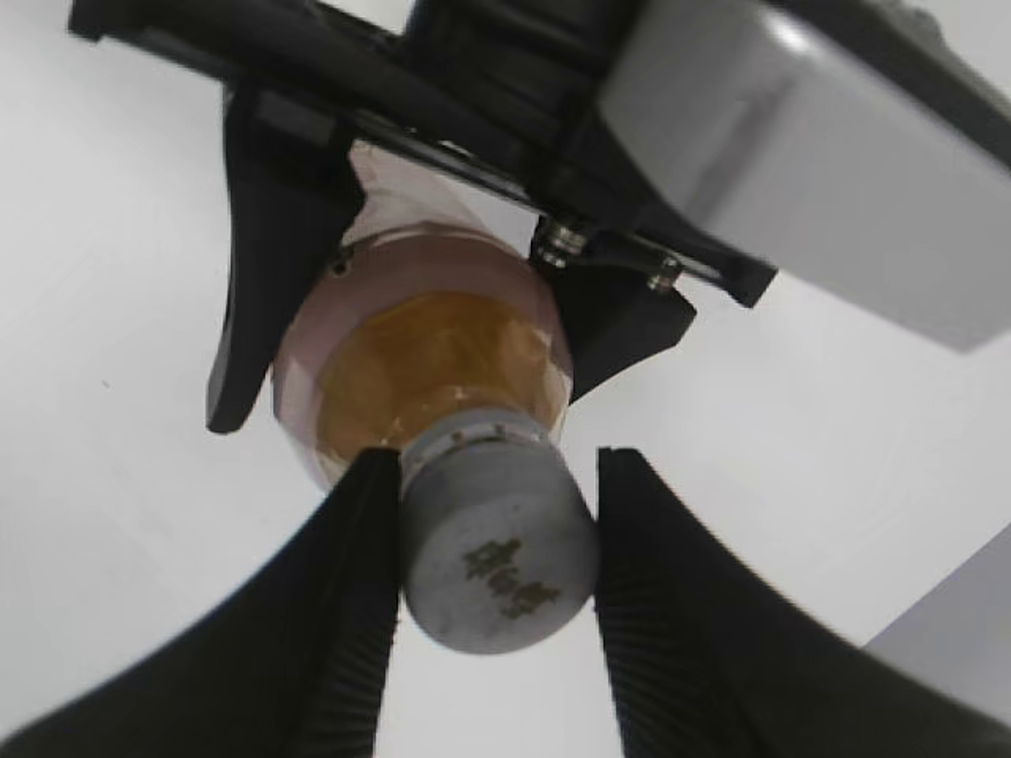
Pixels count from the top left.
1. What's the cap's width?
That'd be about 2.7 centimeters.
